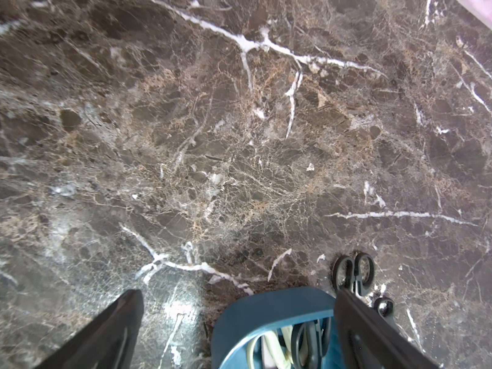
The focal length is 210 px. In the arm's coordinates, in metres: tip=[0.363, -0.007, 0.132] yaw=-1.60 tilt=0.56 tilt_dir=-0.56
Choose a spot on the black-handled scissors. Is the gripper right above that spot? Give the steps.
Black-handled scissors: pixel (347, 267)
Where the gripper would land: (202, 238)
Error right in the picture ~ 0.178 m
Error up in the picture ~ -0.045 m
Picture right, in the arm's axes = (cos(yaw), sin(yaw)) = (cos(-1.60), sin(-1.60)) = (-0.029, -1.000)
Picture up, in the arm's axes = (-sin(yaw), cos(yaw)) = (1.000, -0.029)
Move = error right * picture right + error up * picture up = 0.178 * (-0.029, -1.000) + (-0.045) * (1.000, -0.029) = (-0.050, -0.177) m
New position = tip + move = (0.363, -0.007) + (-0.050, -0.177) = (0.313, -0.184) m
Length of the move = sqrt((-0.050)**2 + (-0.177)**2) = 0.184 m
Lined up (within 0.02 m)? 0.184 >= 0.02, so no
